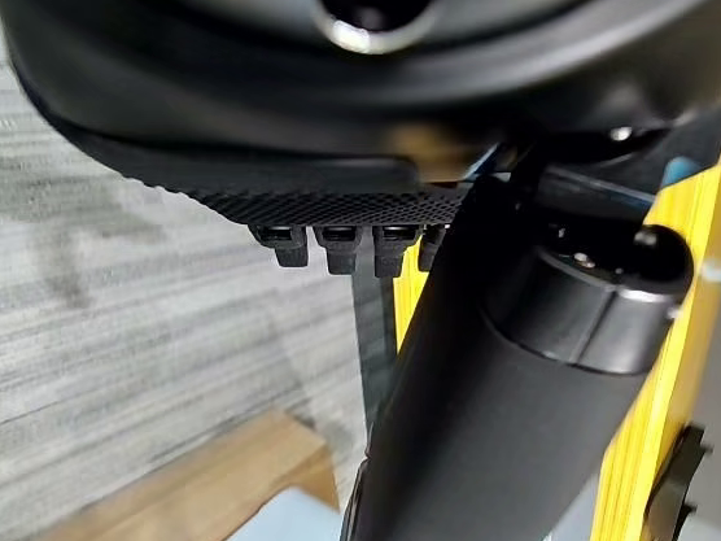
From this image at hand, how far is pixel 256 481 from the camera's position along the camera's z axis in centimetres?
58.5

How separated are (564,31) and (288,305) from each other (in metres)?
0.776

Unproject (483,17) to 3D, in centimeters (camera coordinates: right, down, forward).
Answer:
(1.3, -2.6, 4.3)

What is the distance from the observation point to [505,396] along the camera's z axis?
61 millimetres

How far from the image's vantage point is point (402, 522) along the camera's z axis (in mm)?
78

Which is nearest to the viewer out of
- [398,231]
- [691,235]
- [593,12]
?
[593,12]

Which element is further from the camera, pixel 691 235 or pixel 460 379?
pixel 691 235

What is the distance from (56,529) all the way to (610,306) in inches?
30.24

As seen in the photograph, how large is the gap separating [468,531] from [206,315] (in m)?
0.676

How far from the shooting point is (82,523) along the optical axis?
54.5 cm

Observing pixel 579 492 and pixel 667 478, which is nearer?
pixel 579 492

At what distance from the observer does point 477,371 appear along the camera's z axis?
0.204ft

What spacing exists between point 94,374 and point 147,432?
133mm

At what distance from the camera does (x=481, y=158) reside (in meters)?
0.062

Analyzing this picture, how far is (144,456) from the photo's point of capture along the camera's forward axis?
63.2cm

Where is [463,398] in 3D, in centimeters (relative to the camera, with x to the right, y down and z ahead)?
(1.8, 2.2, 6.5)

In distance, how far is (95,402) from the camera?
58.0cm

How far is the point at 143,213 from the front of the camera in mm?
601

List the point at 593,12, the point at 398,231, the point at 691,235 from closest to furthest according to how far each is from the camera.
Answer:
the point at 593,12
the point at 398,231
the point at 691,235

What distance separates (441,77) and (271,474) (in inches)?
26.23

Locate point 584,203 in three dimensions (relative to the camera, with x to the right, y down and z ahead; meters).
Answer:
(0.035, -0.010, 0.061)

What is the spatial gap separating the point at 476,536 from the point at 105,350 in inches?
25.68

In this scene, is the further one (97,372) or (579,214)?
(97,372)
